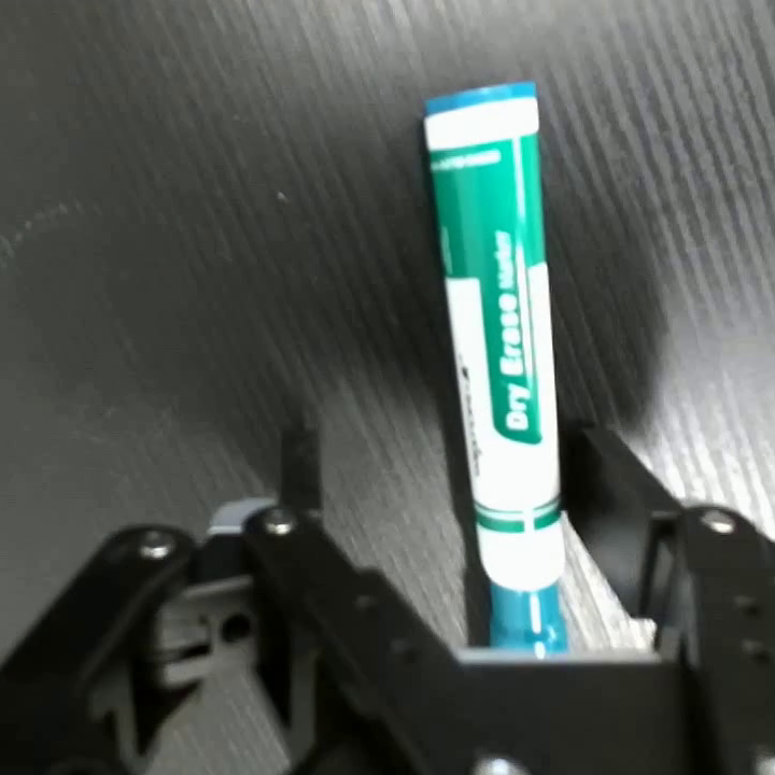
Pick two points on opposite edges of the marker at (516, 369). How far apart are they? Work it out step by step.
True span: about 1.8 cm
Endpoints: (456, 374), (553, 367)
Apparent span = sqrt((553 - 456)^2 + (374 - 367)^2) = 97 px
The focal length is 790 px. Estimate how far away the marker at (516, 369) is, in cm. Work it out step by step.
Distance = focal length * true span / apparent span = 790 * 1.8 / 97 = 14.7 cm
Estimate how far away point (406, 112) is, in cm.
15.3
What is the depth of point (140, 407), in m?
0.173
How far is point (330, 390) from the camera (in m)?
0.169
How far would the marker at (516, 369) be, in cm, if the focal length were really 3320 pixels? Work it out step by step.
Distance = focal length * true span / apparent span = 3320 * 1.8 / 97 = 61.6 cm
